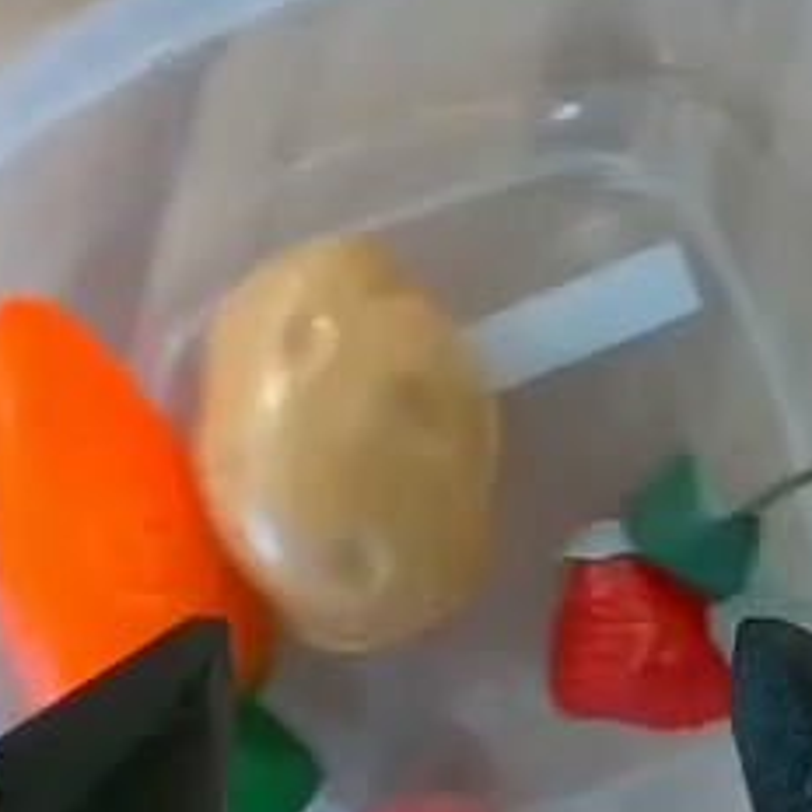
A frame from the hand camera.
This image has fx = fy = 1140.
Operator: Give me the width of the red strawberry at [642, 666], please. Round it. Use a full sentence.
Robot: From the image, the width of the red strawberry at [642, 666] is estimated at 2 cm.
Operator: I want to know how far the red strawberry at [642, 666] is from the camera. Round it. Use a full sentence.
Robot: Measured from the camera, the red strawberry at [642, 666] is 16 cm away.
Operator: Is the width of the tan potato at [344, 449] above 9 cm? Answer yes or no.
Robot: No.
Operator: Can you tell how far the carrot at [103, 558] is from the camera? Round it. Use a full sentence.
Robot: The range from the camera to the carrot at [103, 558] is 16 cm.
